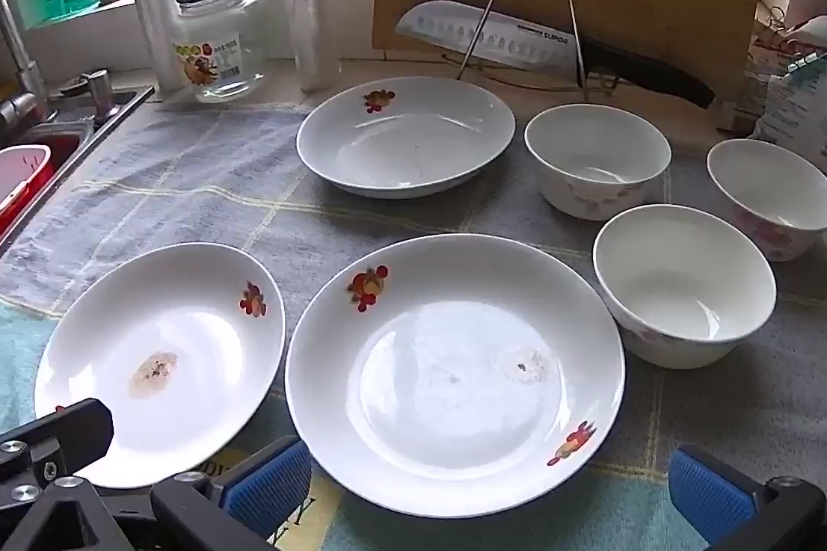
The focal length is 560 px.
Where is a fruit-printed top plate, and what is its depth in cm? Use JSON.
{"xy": [454, 371], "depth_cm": 32.2}
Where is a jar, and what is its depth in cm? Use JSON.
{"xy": [217, 28], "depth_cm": 48.9}
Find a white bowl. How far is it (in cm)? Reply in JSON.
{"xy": [687, 284], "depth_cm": 35.6}
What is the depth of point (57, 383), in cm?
28.8
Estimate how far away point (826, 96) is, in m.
0.42
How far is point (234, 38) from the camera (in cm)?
50.4
